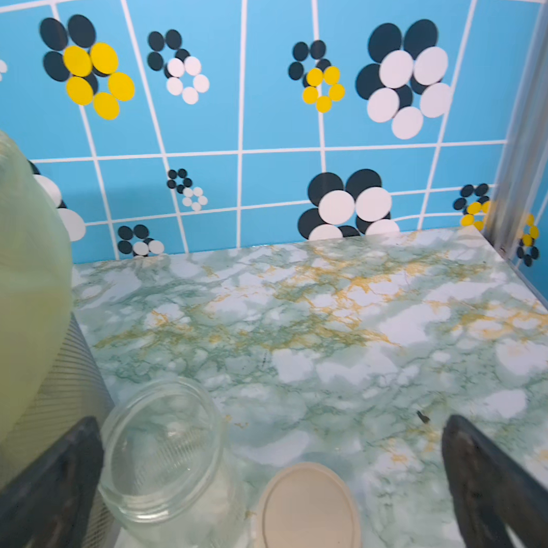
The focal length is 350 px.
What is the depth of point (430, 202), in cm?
54.6
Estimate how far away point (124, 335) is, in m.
0.453
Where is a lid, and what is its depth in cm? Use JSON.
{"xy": [307, 509], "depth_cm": 27.3}
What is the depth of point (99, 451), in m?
0.096
